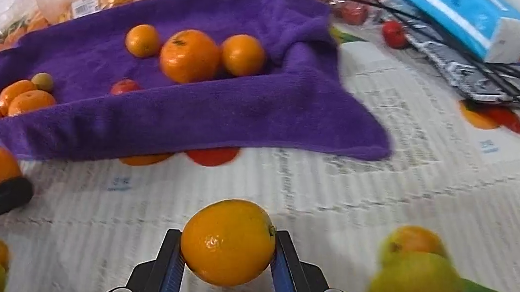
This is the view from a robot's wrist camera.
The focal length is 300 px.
Is the smoother mandarin's width under 0.052 m? Format: JSON
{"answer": true}
Which is nearer in depth, the table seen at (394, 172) or the smoother mandarin? Format: JSON
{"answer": "smoother mandarin"}
